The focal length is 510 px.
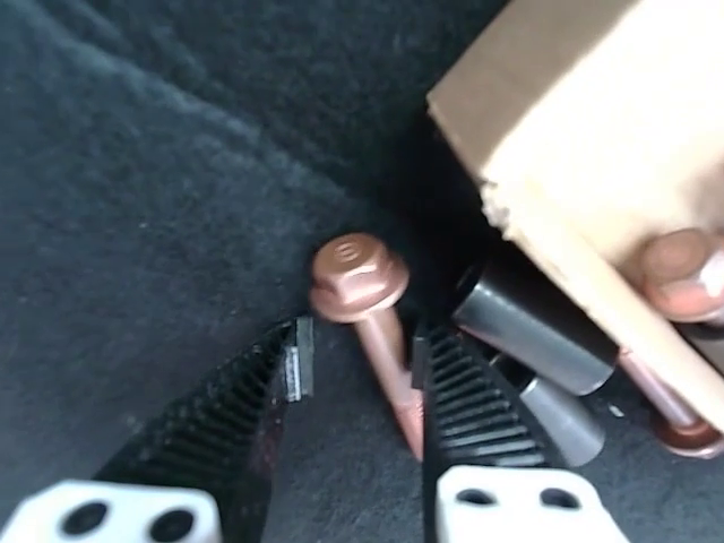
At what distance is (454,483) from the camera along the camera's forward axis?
80 millimetres

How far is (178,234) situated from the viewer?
128mm

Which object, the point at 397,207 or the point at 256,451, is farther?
the point at 397,207

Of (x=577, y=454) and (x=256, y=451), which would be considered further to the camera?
(x=577, y=454)

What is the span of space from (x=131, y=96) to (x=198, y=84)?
0.050 feet

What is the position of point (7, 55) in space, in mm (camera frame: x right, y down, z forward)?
(-78, -46, 111)

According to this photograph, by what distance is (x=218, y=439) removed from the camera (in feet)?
0.29

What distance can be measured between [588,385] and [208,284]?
100 mm

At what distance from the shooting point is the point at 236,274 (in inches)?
5.21

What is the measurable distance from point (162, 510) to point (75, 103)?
0.300 ft

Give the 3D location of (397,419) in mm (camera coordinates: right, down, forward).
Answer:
(10, 44, 149)

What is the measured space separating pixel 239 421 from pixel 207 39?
8.1cm

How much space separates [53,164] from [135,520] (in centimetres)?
8.8

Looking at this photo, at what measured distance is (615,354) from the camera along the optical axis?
128 millimetres

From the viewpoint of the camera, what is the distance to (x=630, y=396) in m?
0.15

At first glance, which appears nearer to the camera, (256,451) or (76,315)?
(256,451)

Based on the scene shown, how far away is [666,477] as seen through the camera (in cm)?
16.4

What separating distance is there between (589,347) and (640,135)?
0.05 metres

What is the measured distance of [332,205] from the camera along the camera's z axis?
0.417 ft

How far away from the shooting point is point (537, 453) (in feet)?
0.28

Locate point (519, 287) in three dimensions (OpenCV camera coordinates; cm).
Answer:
(3.7, 0.5, 12.2)
